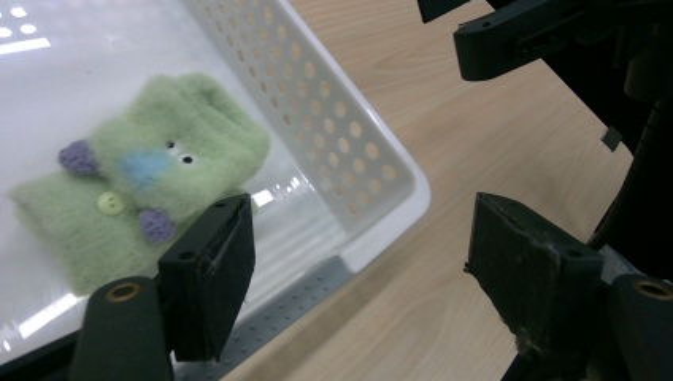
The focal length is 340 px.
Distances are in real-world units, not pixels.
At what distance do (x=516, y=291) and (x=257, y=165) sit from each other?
0.14 m

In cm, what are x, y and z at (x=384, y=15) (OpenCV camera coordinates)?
(5.6, -19.7, 38.5)

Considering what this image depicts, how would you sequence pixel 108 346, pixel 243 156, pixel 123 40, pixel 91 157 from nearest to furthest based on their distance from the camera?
pixel 108 346, pixel 91 157, pixel 243 156, pixel 123 40

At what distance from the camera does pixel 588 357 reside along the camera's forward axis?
0.07 m

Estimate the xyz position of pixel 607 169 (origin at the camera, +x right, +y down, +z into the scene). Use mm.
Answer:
(316, -24, 395)

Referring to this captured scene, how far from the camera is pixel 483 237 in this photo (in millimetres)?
91

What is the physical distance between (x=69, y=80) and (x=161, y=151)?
10.6cm

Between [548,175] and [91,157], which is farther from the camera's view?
[548,175]

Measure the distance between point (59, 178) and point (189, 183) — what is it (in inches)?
2.06

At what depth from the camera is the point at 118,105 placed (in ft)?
0.72

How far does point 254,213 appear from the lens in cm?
21.8

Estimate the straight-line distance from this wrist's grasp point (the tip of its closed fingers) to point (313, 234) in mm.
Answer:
118

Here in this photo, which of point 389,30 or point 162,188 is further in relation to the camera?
point 389,30

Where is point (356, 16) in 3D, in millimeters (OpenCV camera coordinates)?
(23, -184, 364)

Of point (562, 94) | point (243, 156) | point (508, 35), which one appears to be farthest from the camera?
point (562, 94)

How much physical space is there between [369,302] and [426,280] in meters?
0.05

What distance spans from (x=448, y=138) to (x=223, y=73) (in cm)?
20.5

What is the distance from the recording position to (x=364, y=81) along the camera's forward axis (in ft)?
1.05

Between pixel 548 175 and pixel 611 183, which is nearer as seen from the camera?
pixel 548 175

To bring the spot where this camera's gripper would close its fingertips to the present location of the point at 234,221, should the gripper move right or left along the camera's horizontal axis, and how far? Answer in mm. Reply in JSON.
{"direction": "left", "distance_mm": 36}

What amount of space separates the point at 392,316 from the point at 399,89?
0.21 metres

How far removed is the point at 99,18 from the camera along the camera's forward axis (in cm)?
24.2

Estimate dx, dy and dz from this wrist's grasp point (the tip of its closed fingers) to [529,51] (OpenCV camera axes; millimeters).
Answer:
(66, -61, 22)

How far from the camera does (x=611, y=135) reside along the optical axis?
0.42 m

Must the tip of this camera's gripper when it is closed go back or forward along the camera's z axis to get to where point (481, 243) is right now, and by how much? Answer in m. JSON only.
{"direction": "back", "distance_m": 0.021}

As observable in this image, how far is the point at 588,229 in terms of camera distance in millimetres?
336

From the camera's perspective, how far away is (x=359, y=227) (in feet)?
0.71
